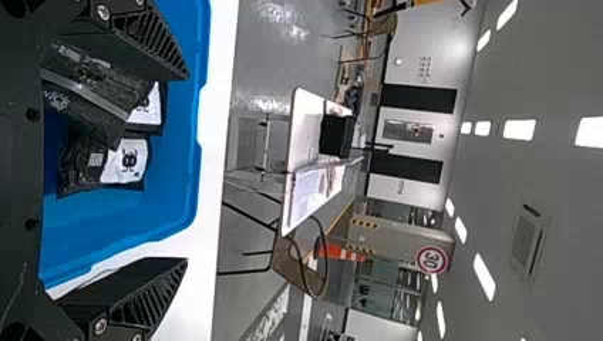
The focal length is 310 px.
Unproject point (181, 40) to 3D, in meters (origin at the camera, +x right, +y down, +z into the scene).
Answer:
(-0.160, -0.172, 0.407)

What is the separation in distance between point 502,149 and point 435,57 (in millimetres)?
3978

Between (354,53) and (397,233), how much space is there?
4855 mm

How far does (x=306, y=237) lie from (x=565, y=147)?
130.90 inches

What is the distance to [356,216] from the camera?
8.675m

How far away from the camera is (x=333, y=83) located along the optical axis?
4562mm

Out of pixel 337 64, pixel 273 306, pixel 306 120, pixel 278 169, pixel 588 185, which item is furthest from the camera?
pixel 337 64

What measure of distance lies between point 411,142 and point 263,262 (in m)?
7.295

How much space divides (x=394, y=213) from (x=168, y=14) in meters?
10.076

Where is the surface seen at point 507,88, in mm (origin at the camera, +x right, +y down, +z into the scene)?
(3741, -1474, 5562)

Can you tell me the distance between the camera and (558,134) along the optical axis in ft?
11.492

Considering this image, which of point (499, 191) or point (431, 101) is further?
point (431, 101)

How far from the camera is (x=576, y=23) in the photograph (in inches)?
138.98

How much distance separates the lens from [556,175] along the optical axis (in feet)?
11.029

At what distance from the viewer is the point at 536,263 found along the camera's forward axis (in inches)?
133.85

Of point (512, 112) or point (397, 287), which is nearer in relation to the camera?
point (512, 112)

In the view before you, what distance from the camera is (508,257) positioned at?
4.233 meters

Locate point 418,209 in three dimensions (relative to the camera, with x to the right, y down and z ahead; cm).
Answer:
(365.0, 125.9, 958.8)

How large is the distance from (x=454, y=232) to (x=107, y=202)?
8.659 meters

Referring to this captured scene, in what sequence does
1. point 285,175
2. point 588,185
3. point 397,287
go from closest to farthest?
1. point 285,175
2. point 588,185
3. point 397,287

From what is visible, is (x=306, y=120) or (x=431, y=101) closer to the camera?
(x=306, y=120)

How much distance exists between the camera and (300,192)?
4.435 feet

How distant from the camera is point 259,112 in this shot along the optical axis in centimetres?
250.5
